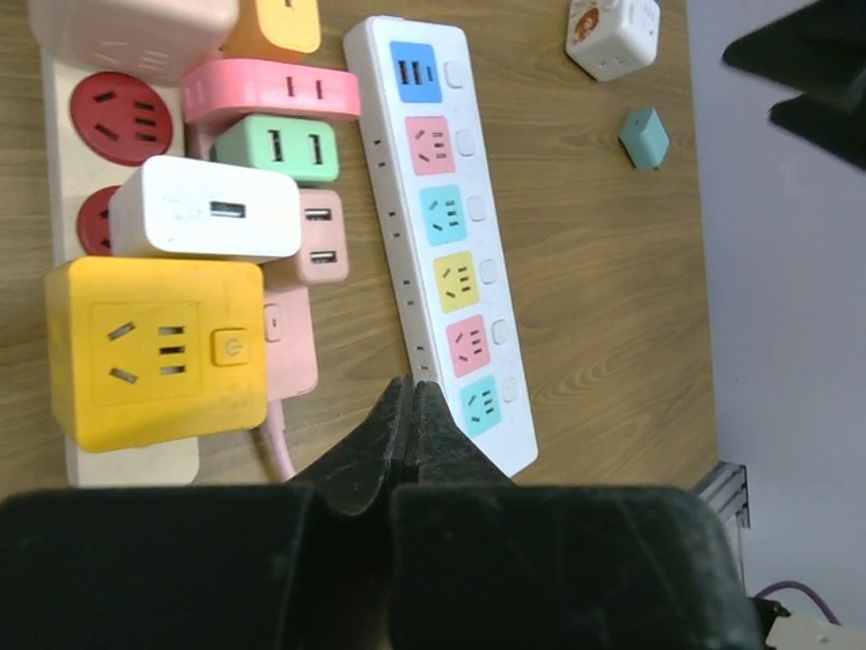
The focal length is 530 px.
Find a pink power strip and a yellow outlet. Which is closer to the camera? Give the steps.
Pink power strip: pixel (230, 88), depth ≈ 19.1 cm
Yellow outlet: pixel (455, 270), depth ≈ 33.2 cm
Compare the depths: 19.1 < 33.2
Answer: pink power strip
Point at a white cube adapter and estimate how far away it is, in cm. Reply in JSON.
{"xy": [181, 206], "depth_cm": 17.4}
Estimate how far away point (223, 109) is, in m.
0.20
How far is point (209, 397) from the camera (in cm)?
17.7
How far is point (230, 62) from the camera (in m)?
0.19
